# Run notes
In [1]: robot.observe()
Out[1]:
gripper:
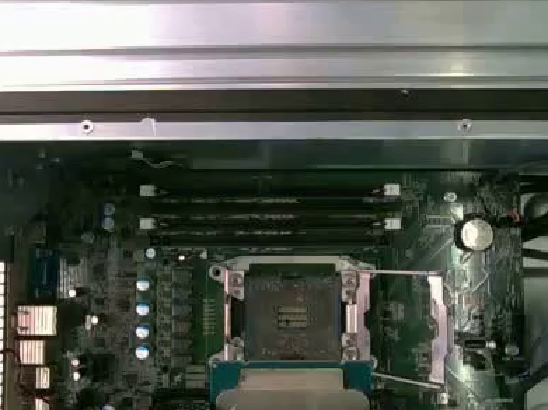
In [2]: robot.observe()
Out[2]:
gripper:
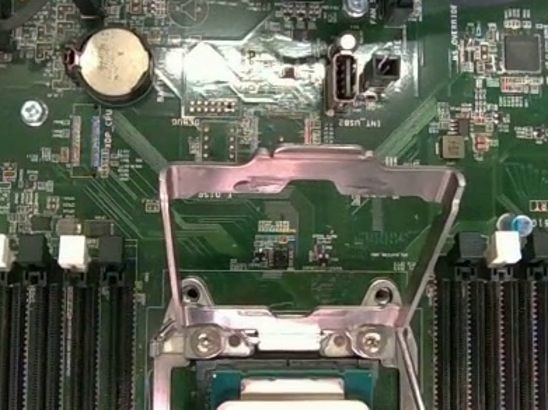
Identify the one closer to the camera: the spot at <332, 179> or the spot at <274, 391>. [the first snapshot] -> The spot at <274, 391>.
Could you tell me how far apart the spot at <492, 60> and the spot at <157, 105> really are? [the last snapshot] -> 10.2 centimetres.
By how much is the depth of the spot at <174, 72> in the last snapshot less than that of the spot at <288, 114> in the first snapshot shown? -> 3.8 centimetres.
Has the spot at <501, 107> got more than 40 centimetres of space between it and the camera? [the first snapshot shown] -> No.
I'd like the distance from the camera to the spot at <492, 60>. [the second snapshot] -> 17.2 centimetres.
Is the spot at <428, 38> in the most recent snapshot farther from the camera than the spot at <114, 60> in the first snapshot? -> No.
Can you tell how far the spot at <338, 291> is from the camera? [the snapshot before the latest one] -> 34.2 centimetres.
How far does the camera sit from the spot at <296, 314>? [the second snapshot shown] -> 15.7 centimetres.
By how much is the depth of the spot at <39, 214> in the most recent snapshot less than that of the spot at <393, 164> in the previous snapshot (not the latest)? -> 17.4 centimetres.
